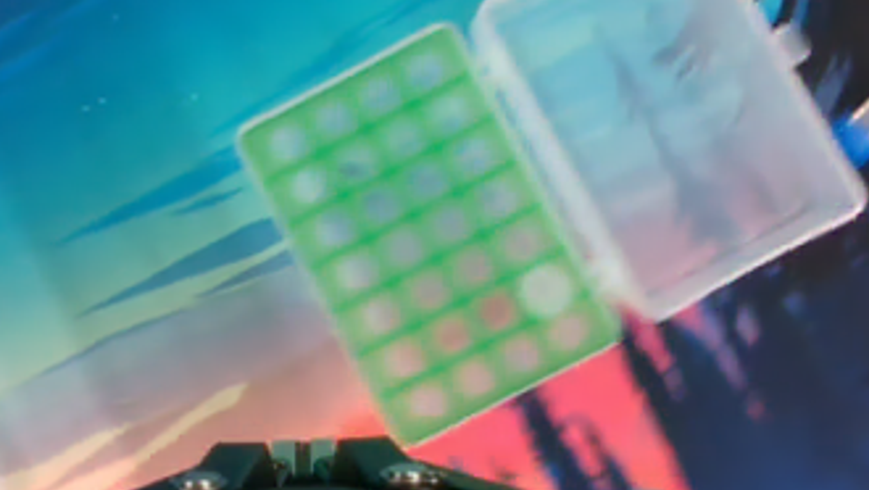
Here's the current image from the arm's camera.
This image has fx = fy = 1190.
1. How long is the dotted-top box near column 391, row 172, as best you can tell, in inches? Reply in plain English.
Maybe 4.8 inches.
2. how wide the dotted-top box near column 391, row 172 is, in inches? Reply in plain English.
It measures about 3.2 inches.
3. Find the distance between the dotted-top box near column 391, row 172 and the camera. [inches] Reply in plain English.
I'd estimate 16.0 inches.
